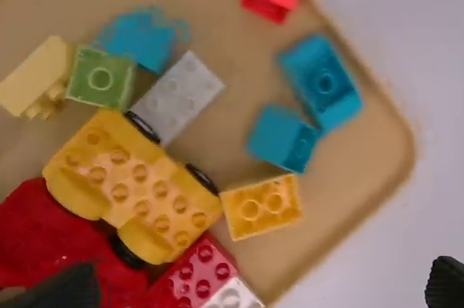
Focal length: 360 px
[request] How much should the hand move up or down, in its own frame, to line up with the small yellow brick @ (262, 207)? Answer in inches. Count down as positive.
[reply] 2.5
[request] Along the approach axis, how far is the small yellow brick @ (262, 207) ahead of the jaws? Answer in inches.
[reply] 4.7
